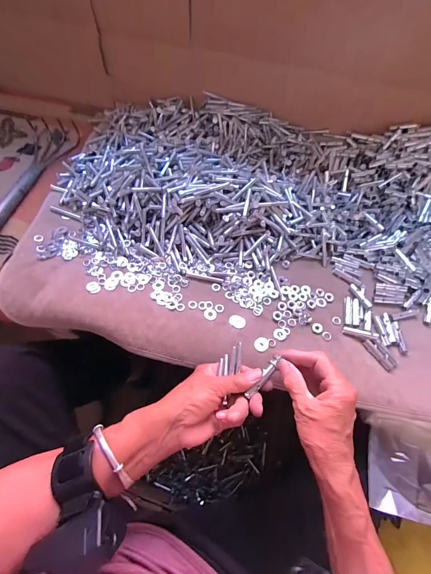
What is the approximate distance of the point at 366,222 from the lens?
0.468 meters

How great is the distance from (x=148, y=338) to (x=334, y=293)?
284 mm

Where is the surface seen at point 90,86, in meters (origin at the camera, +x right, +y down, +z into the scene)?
(-0.321, -0.518, 0.709)

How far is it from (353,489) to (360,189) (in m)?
0.458

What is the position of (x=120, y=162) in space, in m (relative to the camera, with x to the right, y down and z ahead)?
(-0.161, -0.211, 0.465)

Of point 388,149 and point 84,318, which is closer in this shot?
point 84,318

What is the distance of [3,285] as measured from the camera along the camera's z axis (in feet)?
1.279

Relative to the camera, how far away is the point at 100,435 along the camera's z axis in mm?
268

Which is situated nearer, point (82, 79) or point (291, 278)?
point (291, 278)

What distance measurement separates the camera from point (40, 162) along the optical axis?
51.1 cm

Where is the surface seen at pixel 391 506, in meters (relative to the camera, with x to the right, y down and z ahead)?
(0.223, 0.278, 0.348)

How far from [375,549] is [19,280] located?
499 millimetres

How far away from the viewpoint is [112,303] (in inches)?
15.19

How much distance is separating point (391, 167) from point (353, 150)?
0.261 ft

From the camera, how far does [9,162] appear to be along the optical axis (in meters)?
0.501

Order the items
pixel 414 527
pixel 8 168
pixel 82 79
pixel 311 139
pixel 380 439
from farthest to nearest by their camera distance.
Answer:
pixel 82 79 → pixel 311 139 → pixel 8 168 → pixel 414 527 → pixel 380 439

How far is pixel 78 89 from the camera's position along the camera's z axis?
2.279 feet

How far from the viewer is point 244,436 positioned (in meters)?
0.608

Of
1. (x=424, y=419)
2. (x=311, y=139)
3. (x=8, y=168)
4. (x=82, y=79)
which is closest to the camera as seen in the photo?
(x=424, y=419)

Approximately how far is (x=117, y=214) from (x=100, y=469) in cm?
34.2

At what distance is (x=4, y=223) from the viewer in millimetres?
430

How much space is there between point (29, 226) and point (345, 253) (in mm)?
515
